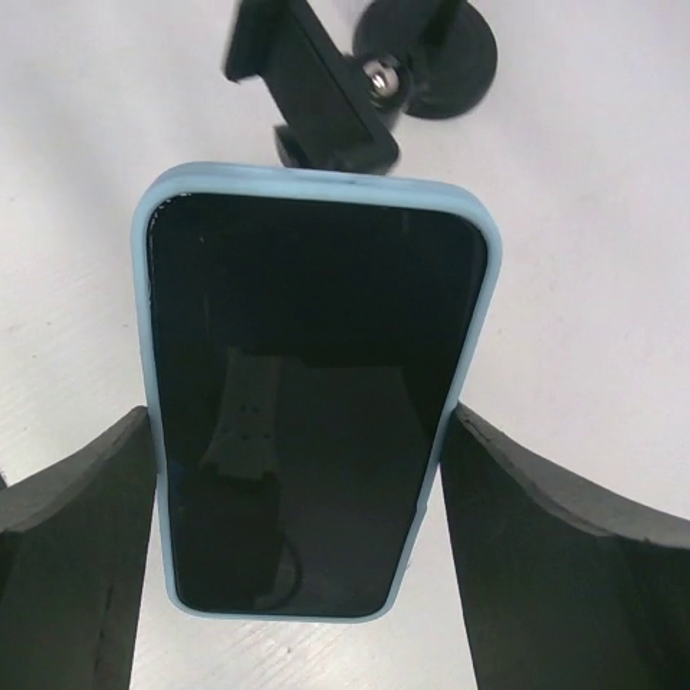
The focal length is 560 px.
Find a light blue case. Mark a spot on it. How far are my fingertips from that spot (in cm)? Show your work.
Where the fingertips would meet: at (302, 419), depth ≈ 14.9 cm
Light blue case: at (196, 178), depth ≈ 10.6 cm
Forward = object depth − fingertip depth = 10.6 − 14.9 = -4.3 cm
Right of the fingertips ≈ -2.0 cm
Down from the fingertips ≈ -5.0 cm
Distance = √(forward² + right² + down²) = √((-4.3)² + (-2.0)² + (-5.0)²) = 6.9 cm
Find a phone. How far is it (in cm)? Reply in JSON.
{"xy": [314, 302], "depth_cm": 11.9}
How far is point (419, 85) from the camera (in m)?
0.404
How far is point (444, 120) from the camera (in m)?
0.419
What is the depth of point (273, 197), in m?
0.107
